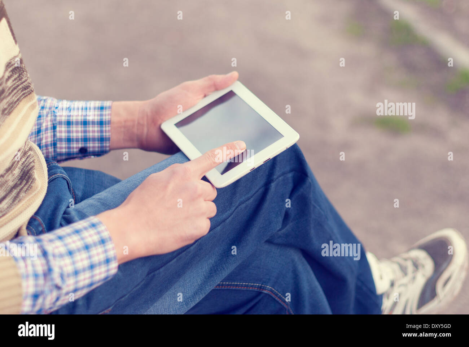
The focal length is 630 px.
The blue jeans appears at a camera distance of 953mm.
The tablet screen appears at a camera distance of 1008mm.
The white tablet located at (x=229, y=128) appears at a camera distance of 1008mm.
The blue plaid sleeve located at (x=62, y=264) appears at a camera distance of 809mm.
